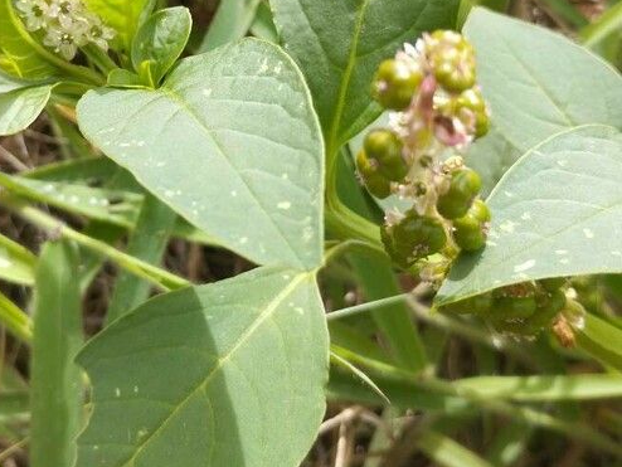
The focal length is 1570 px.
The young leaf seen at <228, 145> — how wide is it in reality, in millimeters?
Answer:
28 mm
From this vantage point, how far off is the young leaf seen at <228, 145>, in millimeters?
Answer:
175 mm
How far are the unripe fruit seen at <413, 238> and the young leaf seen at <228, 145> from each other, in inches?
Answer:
1.0 in
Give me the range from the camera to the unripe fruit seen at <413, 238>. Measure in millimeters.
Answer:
185 mm
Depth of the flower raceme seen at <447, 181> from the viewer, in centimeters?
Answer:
18.4 cm
